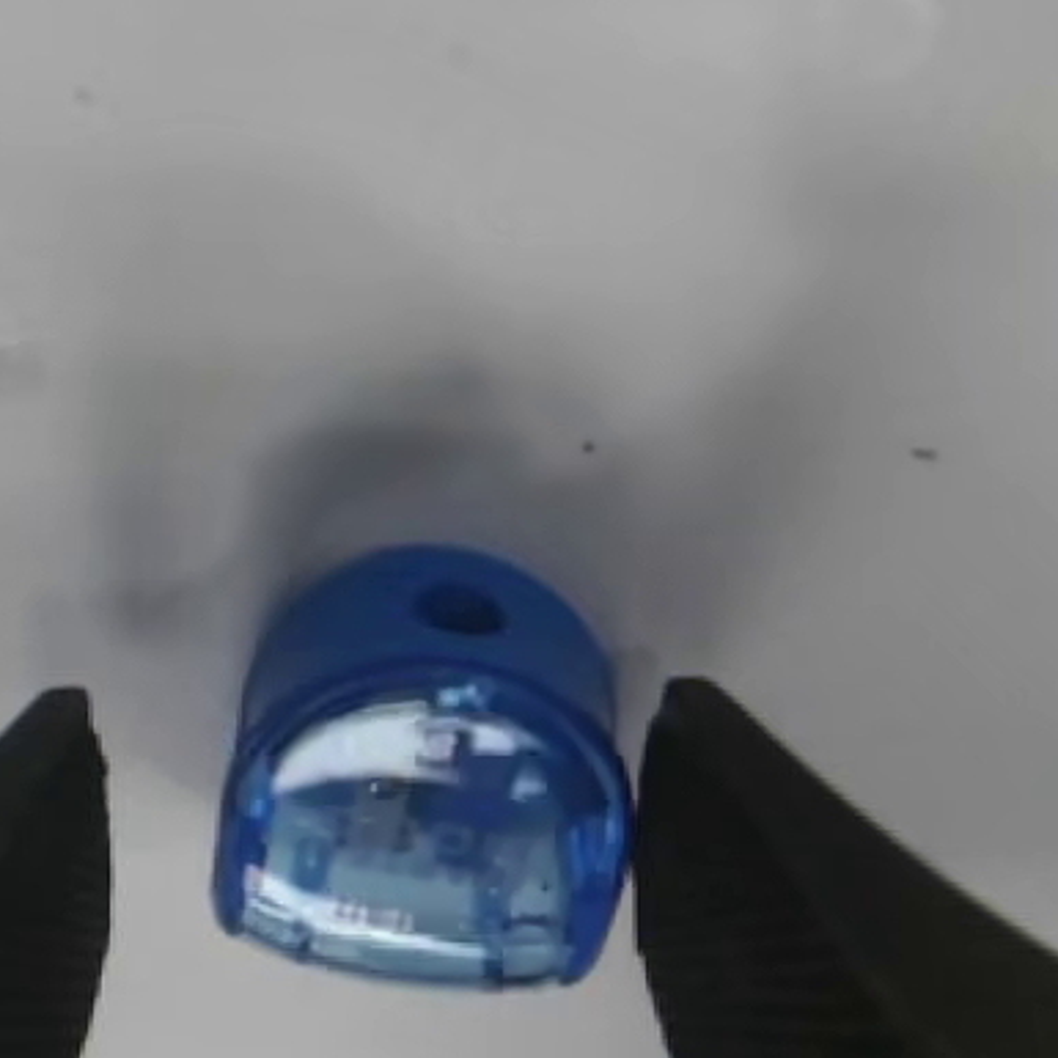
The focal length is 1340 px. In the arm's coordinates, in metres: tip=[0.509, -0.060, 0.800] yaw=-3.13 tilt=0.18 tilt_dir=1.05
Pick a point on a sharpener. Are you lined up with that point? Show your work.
Sharpener: pixel (427, 776)
Going straight down, the gripper lands at: (364, 727)
Gap right in the picture ≈ 0.006 m
Gap up in the picture ≈ 0.002 m
Picture right, in the arm's axes = (cos(yaw), sin(yaw)) = (cos(-3.13), sin(-3.13)) = (-1.000, -0.012)
Picture up, in the arm's axes = (-sin(yaw), cos(yaw)) = (0.012, -1.000)
Move = gap right × picture right + gap up × picture up = 0.006 × (-1.000, -0.012) + 0.002 × (0.012, -1.000) = (-0.006, -0.002) m
Goal = tip + move = (0.509, -0.060) + (-0.006, -0.002) = (0.503, -0.062) m
Length of the move = √((-0.006)² + (-0.002)²) = 0.006 m
Lined up (within 0.02 m)? 0.006 < 0.02, so yes
